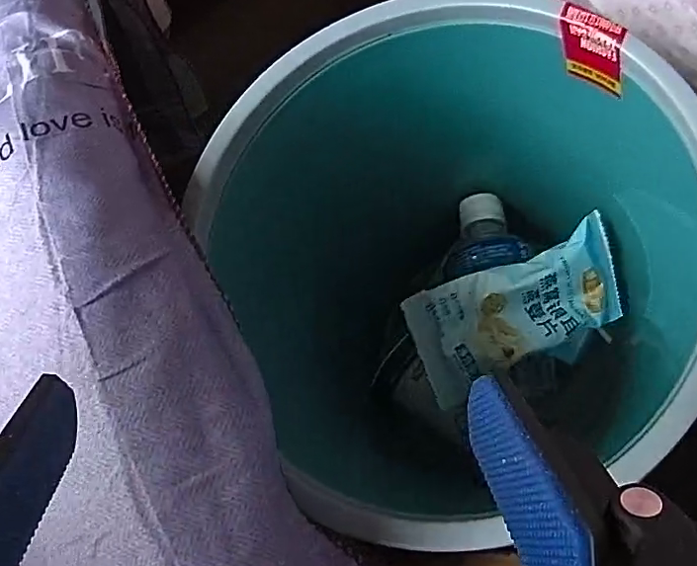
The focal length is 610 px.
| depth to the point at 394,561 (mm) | 203 |
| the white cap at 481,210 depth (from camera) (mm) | 388 |
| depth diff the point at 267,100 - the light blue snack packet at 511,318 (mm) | -60 |
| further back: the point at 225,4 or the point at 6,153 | point at 225,4 |
